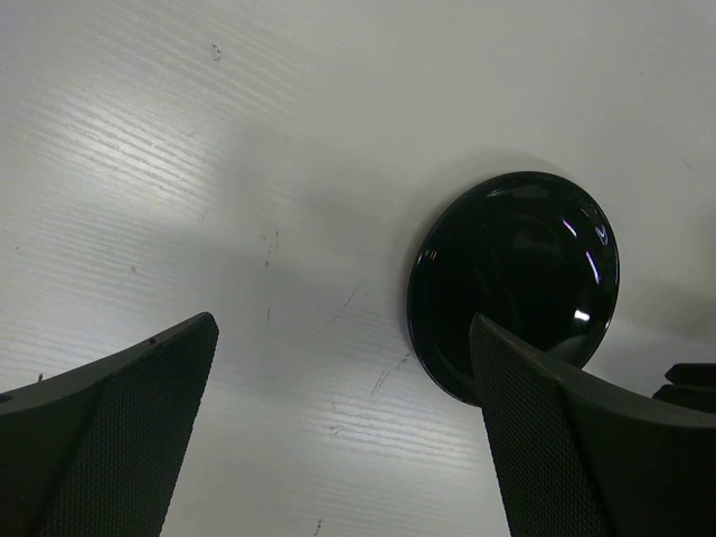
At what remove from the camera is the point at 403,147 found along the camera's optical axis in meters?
0.247

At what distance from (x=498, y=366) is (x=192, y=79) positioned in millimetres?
193

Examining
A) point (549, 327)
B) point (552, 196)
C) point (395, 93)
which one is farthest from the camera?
point (549, 327)

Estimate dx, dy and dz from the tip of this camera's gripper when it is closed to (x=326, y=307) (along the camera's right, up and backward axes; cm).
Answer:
(-1.2, -0.3, -10.4)

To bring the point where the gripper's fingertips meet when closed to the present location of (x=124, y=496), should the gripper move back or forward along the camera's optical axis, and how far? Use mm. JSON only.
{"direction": "back", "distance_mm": 58}

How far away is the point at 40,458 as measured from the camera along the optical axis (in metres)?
0.067

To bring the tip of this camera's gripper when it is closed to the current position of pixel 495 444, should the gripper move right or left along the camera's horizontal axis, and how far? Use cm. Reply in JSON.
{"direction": "right", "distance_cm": 4.3}

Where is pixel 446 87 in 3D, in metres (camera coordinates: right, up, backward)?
(0.050, 0.105, -0.247)

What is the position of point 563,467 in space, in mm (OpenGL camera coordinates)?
(37, -35, -79)

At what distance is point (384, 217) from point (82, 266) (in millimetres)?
158

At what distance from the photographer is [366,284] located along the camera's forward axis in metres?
0.258

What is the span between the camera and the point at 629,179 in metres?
0.294

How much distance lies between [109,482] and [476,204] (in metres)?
0.215

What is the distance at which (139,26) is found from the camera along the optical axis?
20.2 centimetres

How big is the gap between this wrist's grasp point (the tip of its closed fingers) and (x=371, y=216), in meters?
0.113

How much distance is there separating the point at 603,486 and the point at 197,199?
0.688 ft

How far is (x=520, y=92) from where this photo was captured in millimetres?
260

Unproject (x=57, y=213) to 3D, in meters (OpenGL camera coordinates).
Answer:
(-0.144, 0.028, -0.208)

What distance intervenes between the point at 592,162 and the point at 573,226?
0.158 feet

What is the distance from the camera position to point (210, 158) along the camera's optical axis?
0.222 meters

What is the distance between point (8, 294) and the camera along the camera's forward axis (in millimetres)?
209

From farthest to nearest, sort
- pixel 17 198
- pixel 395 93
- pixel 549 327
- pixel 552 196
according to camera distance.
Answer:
pixel 549 327, pixel 552 196, pixel 395 93, pixel 17 198

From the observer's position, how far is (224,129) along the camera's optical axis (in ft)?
0.724

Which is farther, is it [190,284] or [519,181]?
[519,181]

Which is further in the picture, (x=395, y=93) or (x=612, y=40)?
(x=612, y=40)

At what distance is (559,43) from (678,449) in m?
0.276

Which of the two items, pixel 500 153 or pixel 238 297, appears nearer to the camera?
pixel 238 297
